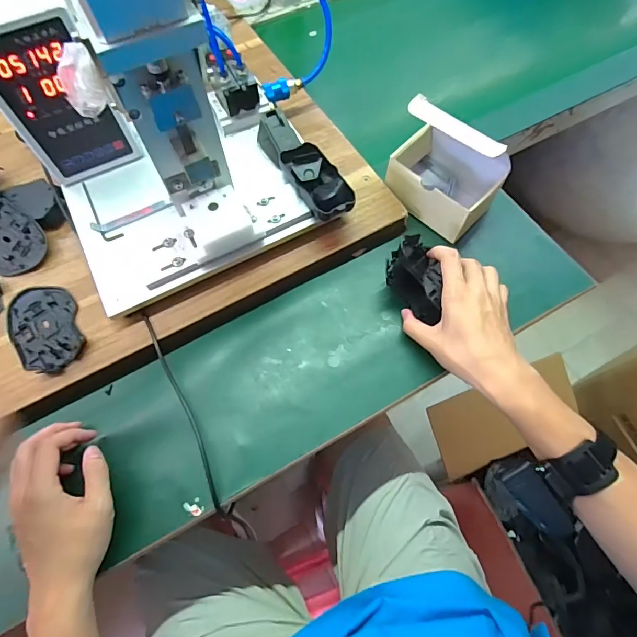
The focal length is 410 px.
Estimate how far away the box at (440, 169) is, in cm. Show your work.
Opposite edges: (407, 109), (510, 171)
Real size ≈ 14.6 cm
Apparent size = √((510 − 407)² + (171 − 109)²) = 120 px
Distance = focal length × real size ÷ apparent size = 410 × 14.6 ÷ 120 = 49.9 cm
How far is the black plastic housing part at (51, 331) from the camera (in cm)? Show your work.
Opposite edges: (46, 286), (46, 375)
Real size ≈ 9.9 cm
Apparent size = 375 − 286 = 89 px
Distance = focal length × real size ÷ apparent size = 410 × 9.9 ÷ 89 = 45.6 cm
